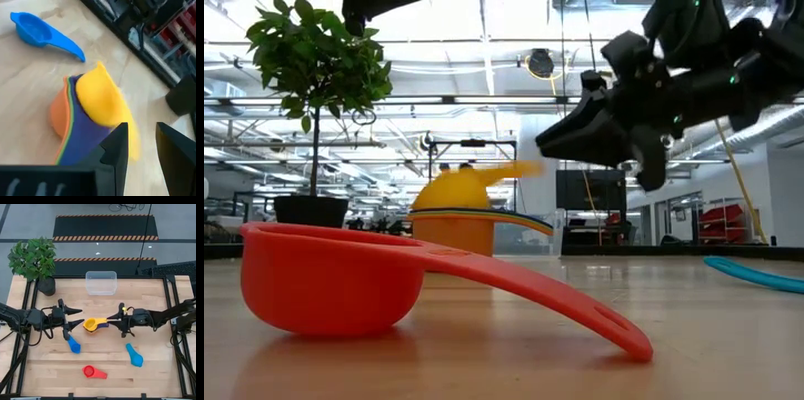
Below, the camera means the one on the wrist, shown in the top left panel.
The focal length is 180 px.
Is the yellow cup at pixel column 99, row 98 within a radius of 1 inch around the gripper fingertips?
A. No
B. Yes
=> A
